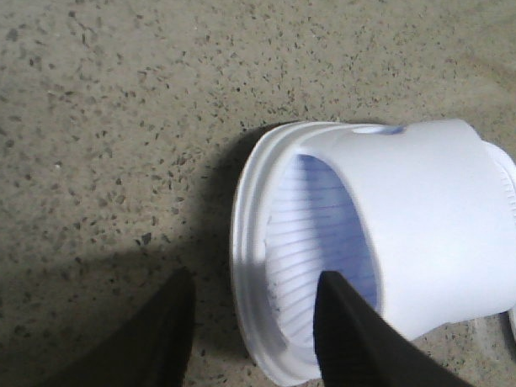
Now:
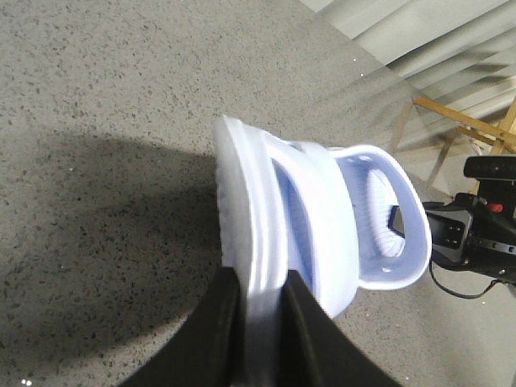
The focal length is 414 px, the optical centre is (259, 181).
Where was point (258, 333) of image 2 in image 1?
moved
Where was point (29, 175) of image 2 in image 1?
[188, 56]
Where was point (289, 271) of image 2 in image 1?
moved
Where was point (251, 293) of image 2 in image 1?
moved
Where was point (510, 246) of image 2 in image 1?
out of view
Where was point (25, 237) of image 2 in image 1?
[186, 127]
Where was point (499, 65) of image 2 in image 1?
out of view
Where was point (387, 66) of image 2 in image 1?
out of view
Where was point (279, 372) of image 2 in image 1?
on the gripper
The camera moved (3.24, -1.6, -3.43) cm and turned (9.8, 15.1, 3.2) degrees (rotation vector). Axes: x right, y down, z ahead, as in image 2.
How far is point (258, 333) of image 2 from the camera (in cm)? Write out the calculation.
In image 1: it moved, so can't triangulate
Depth by eye ≈ 9.7 cm
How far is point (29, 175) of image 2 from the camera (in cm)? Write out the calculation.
In image 1: (188, 56)
Lens distortion: small
Without the rotation = (188, 56) rotated by (-9.8, -15.1, -3.2) degrees = (67, 131)
Shift in y = 131 - 175 = -44 px
Pixels from centre = 131 - 181 = -50 px
Depth = (focal length × move down - pixels from centre × move ahead) / shift = (414 × (-1.6) - (-50) × (-3.43)) / (-44) = (-662.4 - 171.5) / (-44) = -833.9 / (-44) = 19.0 cm
